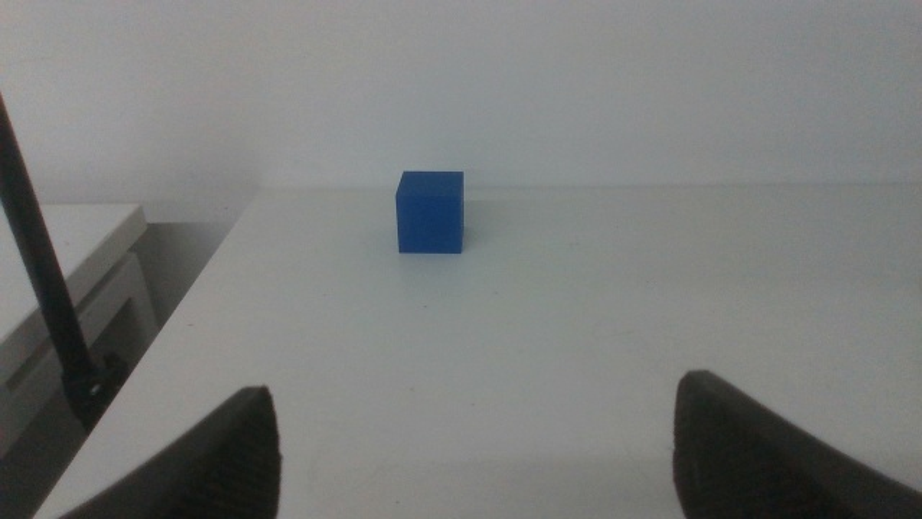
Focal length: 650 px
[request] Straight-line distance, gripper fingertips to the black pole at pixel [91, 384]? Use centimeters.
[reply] 43.6 cm.
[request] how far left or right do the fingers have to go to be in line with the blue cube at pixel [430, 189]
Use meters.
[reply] Left by 0.027 m.
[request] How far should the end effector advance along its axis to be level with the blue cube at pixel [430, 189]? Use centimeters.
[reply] 40.0 cm.
